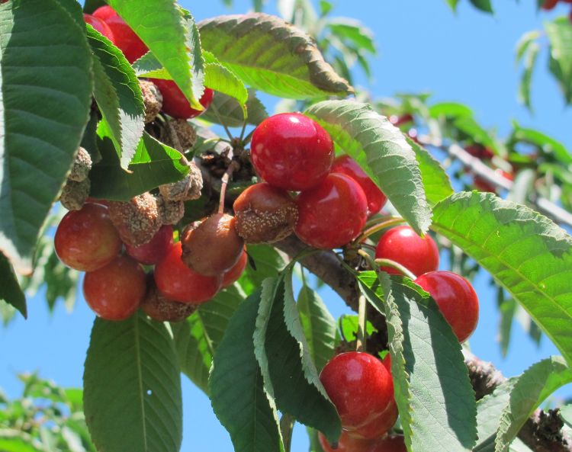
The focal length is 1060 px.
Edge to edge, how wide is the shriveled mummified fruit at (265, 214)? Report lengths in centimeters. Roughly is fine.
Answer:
2 centimeters
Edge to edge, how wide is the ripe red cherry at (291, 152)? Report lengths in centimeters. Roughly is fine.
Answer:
2 centimeters
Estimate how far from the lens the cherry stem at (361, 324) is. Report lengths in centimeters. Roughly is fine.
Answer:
32 centimeters
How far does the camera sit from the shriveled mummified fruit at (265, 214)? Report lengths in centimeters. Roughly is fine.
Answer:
30 centimeters
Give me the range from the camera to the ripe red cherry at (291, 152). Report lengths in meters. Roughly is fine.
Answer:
0.31 meters
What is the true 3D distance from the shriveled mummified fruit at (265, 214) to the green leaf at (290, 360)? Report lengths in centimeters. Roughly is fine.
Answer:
4 centimeters
